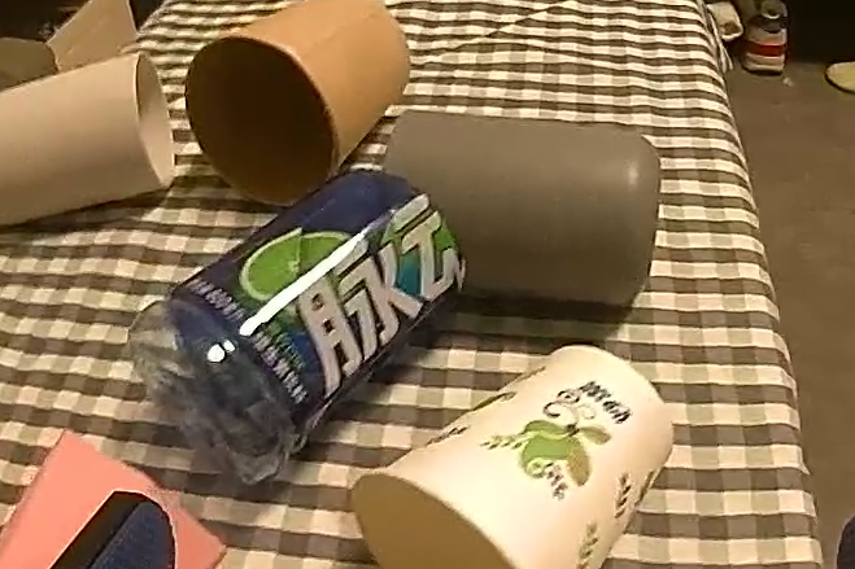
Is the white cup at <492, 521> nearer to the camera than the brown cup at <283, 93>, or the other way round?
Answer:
the white cup
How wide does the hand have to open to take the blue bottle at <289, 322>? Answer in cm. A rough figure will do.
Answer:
6 cm
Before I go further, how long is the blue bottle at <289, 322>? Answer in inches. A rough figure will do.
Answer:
5 in
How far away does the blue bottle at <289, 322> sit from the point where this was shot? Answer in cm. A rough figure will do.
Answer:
24 cm
